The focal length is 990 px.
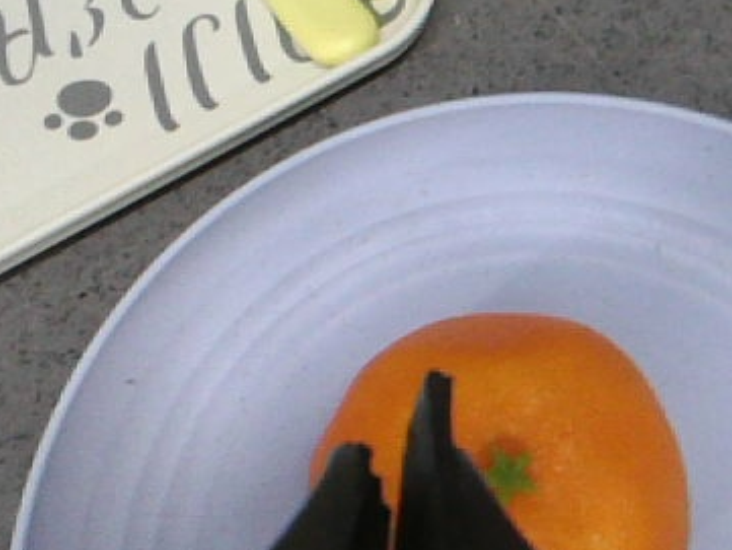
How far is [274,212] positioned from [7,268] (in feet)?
0.256

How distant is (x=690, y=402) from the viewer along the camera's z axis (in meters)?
0.236

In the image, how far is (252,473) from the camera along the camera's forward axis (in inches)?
9.11

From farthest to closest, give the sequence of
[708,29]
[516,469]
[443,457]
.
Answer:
1. [708,29]
2. [516,469]
3. [443,457]

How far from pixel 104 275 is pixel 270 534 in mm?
82

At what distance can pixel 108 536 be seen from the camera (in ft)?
0.706

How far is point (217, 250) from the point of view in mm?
231

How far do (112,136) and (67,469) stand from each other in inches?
3.98

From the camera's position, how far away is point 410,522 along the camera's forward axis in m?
0.116

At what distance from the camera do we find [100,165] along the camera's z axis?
0.271 m

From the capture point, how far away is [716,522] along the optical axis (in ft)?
0.743

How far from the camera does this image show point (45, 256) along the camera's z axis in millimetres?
265

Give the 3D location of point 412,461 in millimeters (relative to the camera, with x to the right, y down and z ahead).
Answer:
(6, 23, 124)

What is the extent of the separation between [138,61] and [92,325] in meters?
0.079

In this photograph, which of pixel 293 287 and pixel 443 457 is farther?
pixel 293 287

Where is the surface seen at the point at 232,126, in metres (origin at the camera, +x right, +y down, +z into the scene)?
(-0.034, -0.038, 0.259)

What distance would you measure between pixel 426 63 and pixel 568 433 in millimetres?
141

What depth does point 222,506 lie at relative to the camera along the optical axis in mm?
228

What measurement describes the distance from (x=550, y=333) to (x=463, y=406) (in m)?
0.025

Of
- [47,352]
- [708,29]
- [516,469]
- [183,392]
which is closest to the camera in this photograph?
[516,469]

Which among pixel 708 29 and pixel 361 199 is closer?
pixel 361 199

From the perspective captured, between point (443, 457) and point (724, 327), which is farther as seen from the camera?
point (724, 327)

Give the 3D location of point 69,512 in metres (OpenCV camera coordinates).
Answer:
(-0.062, 0.050, 0.210)
